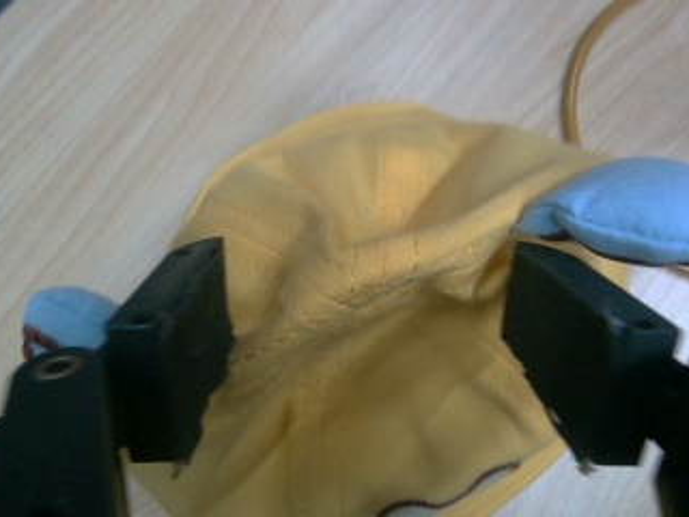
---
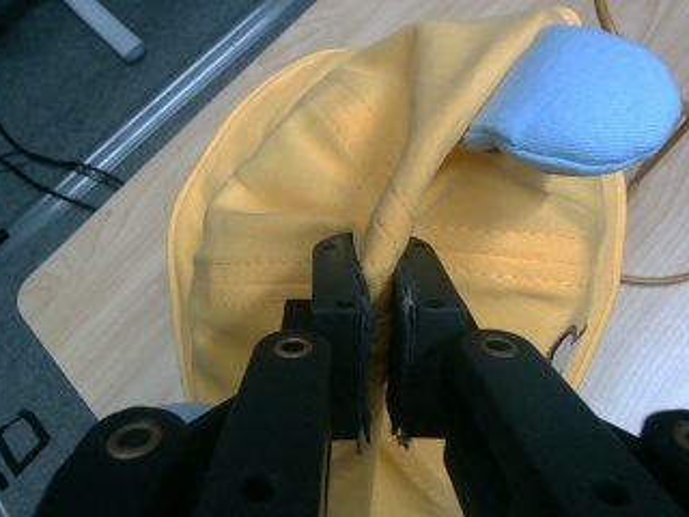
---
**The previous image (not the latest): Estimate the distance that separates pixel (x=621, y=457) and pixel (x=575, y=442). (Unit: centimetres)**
0.6 centimetres

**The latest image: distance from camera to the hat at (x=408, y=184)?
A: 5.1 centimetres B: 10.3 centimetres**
B: 10.3 centimetres

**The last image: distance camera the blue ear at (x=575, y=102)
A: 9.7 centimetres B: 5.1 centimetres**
A: 9.7 centimetres

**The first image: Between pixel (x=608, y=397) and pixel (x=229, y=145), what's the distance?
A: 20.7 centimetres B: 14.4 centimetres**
A: 20.7 centimetres

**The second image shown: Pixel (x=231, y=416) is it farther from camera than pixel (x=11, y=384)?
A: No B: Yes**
A: No

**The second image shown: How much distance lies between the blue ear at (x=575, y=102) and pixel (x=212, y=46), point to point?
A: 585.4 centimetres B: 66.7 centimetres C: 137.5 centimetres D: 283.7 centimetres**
C: 137.5 centimetres

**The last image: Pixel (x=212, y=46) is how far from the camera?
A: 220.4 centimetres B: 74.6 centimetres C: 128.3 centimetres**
C: 128.3 centimetres

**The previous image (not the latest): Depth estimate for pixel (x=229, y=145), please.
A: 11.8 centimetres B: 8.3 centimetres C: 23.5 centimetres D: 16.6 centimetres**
C: 23.5 centimetres

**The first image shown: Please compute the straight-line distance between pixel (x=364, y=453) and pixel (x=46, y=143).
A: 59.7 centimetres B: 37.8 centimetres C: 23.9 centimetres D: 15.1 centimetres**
C: 23.9 centimetres

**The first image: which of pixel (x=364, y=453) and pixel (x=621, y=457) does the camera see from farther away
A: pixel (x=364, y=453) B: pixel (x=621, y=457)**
A: pixel (x=364, y=453)

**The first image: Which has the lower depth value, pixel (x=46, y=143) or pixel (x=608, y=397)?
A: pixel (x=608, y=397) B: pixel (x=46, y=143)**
A: pixel (x=608, y=397)

